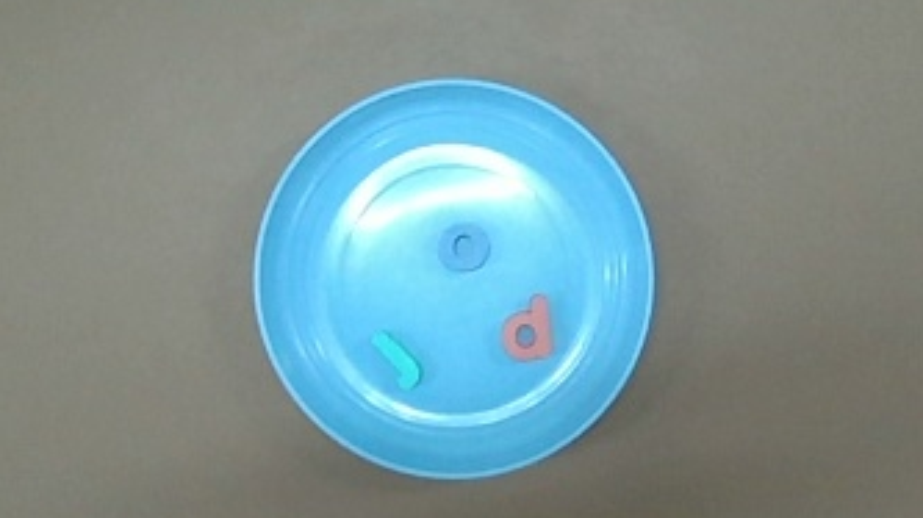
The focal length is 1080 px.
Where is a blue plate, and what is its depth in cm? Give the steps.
Pixel: (453, 267)
Opposite edges: (256, 279), (652, 279)
Size in the image = 652 - 256 = 396 px
Real size: about 19.6 cm
Distance = focal length * real size / size in the image = 1080 * 19.6 / 396 = 53.5 cm
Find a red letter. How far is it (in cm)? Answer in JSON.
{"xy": [528, 336], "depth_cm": 55.0}
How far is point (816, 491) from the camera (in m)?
0.560
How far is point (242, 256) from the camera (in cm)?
55.3
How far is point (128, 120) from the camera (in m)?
0.547
